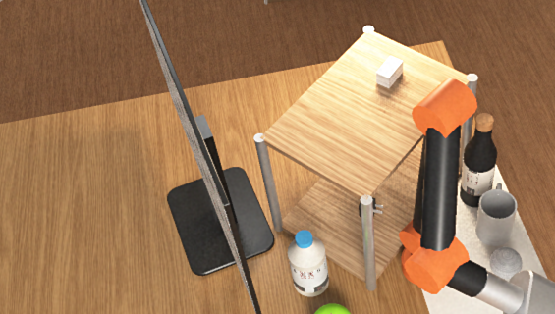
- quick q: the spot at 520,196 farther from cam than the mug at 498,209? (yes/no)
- Yes
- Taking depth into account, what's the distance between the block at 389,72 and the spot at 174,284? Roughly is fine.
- 0.6 meters
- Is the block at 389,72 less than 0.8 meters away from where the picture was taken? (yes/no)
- No
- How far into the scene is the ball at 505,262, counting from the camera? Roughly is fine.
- 1.4 meters
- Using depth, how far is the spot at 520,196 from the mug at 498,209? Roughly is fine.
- 1.0 meters
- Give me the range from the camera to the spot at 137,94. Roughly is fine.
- 2.9 meters
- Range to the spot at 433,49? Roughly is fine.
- 1.8 meters
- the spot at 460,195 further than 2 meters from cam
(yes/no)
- No
